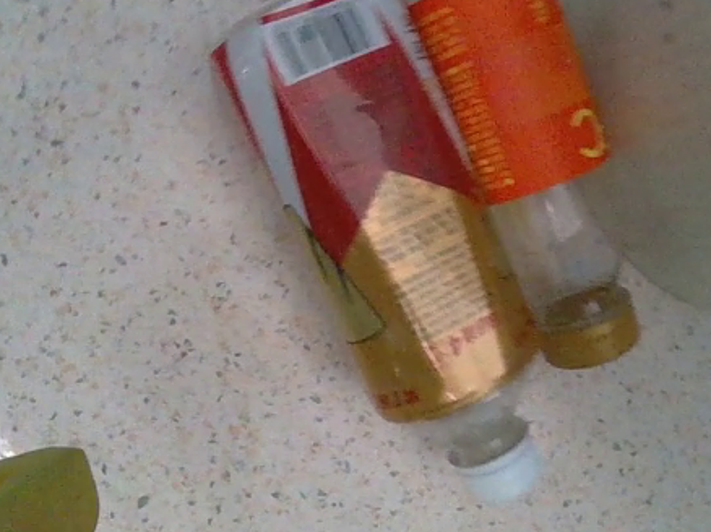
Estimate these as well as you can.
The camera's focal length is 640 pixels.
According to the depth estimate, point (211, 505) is 9.7 inches from the camera.
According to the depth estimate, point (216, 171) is 9.5 inches from the camera.
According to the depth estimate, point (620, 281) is 11.1 inches from the camera.
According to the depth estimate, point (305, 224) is 7.8 inches from the camera.
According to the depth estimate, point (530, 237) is 9.9 inches from the camera.
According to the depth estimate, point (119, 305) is 9.3 inches from the camera.
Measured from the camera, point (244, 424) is 9.7 inches away.
